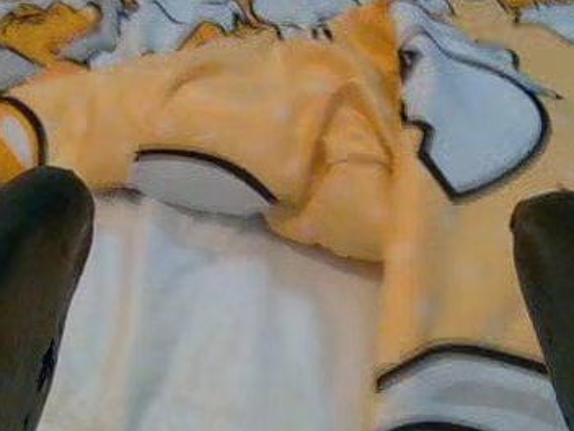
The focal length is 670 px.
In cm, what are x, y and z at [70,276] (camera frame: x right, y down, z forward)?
(-3.2, 0.9, 9.8)

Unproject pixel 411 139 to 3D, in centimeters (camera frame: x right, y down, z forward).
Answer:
(6.0, -3.7, 32.5)

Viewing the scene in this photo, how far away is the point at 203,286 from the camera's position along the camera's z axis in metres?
0.333

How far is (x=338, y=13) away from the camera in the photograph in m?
0.614

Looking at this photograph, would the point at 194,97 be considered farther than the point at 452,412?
Yes

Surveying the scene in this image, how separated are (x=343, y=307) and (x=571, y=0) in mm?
466

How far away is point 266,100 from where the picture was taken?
36.3 cm

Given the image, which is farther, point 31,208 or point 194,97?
point 194,97

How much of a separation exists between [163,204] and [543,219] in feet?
0.993

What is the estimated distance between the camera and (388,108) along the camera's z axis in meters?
0.344

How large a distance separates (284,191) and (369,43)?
4.96 inches

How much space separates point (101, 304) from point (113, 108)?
0.418 feet

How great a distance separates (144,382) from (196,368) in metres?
0.023

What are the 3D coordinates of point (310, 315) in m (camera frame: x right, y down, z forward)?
(0.011, 0.047, 0.323)

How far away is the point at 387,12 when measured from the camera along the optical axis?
1.372ft

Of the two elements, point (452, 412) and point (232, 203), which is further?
point (232, 203)

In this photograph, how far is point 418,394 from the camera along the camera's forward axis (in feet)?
0.874

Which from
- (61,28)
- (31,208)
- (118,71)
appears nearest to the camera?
(31,208)

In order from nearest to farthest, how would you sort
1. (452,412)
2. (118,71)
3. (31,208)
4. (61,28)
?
(31,208) < (452,412) < (118,71) < (61,28)

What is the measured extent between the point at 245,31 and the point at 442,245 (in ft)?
1.113

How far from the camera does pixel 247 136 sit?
0.353 metres

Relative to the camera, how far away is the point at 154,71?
0.411 meters

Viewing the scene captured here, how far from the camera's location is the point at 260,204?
0.355 m
